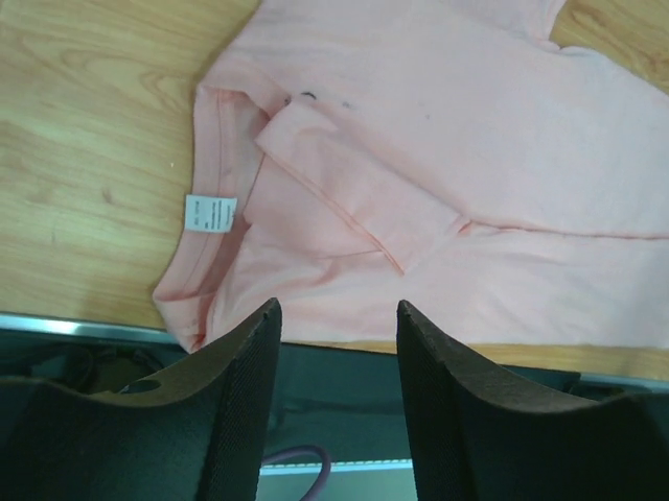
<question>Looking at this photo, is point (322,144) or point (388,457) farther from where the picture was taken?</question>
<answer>point (388,457)</answer>
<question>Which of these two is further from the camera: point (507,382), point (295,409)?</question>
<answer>point (295,409)</answer>
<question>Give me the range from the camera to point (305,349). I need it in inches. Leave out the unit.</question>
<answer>14.0</answer>
